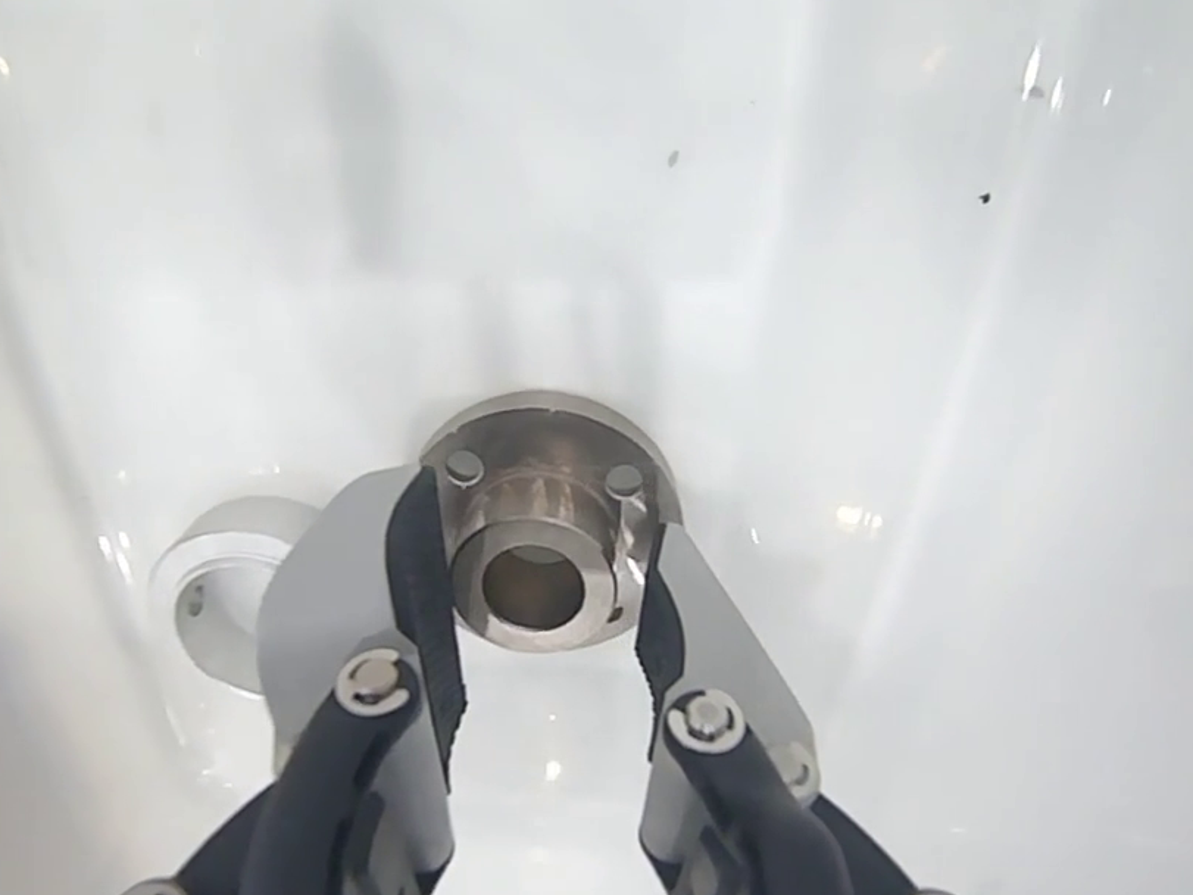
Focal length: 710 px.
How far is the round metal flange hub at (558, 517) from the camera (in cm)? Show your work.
Physical size ~ 4.8 cm
Edges: (529, 393), (589, 644)
Apparent size = sqrt((589 - 529)**2 + (644 - 393)**2) = 258 px
Distance from the camera = focal length * physical size / apparent size = 710 * 4.8 / 258 = 13.2 cm
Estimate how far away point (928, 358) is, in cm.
12.0
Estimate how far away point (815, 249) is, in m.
0.113
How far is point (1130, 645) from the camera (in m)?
0.148
